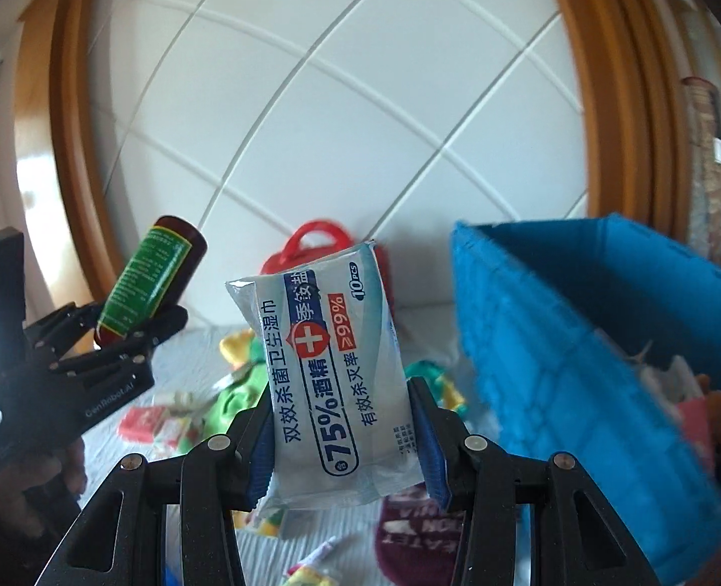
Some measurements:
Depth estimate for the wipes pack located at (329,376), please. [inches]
4.0 in

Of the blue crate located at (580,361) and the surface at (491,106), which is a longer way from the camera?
the surface at (491,106)

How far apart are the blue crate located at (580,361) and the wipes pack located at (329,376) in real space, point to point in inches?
7.6 in

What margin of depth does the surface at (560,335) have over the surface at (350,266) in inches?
3.5 in

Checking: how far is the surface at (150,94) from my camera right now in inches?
24.2 in

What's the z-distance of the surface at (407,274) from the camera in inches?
33.6 in

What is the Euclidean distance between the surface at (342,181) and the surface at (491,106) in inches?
17.8 in

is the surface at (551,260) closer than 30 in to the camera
yes

